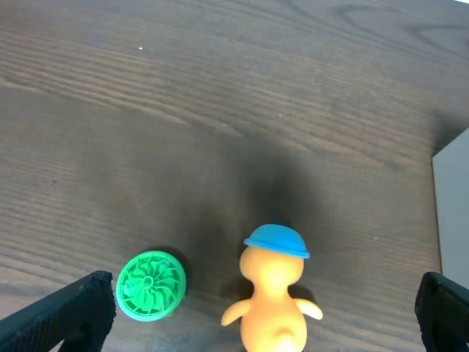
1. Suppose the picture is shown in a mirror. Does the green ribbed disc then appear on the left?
No.
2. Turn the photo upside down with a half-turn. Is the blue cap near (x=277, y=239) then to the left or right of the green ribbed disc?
Left.
